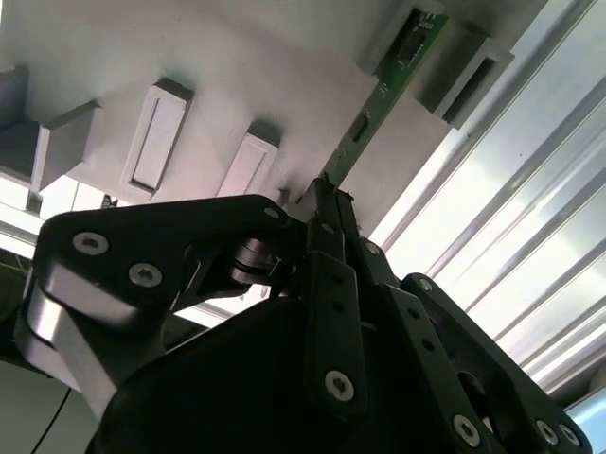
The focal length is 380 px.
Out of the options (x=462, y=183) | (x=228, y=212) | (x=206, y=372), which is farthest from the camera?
(x=462, y=183)

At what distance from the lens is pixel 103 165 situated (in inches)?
7.88

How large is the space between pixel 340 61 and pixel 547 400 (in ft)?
0.490

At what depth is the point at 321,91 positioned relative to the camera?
179mm

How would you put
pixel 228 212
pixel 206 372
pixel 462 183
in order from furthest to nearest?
pixel 462 183, pixel 228 212, pixel 206 372

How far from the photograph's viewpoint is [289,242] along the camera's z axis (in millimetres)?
118

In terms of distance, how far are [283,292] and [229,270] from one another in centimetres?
1.7

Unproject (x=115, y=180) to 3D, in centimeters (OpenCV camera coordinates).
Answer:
(-10.2, -2.4, 20.4)

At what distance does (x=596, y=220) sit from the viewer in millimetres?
222

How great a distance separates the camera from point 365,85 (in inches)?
6.96

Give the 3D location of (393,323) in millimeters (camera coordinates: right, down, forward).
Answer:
(22, 24, 91)

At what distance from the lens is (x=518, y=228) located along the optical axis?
0.741 ft

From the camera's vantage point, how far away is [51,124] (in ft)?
0.506

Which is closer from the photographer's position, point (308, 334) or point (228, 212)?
point (308, 334)

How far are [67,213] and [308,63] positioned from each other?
0.428 ft

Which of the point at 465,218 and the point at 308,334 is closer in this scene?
the point at 308,334

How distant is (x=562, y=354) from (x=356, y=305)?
281mm

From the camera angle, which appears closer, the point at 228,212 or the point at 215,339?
the point at 215,339

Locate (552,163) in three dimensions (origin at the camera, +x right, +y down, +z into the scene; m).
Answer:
(0.138, -0.034, 0.204)

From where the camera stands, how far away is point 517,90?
18.5 centimetres

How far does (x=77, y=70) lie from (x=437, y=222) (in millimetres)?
207

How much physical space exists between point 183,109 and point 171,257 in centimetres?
11.5

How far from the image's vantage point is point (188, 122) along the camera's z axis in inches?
7.36
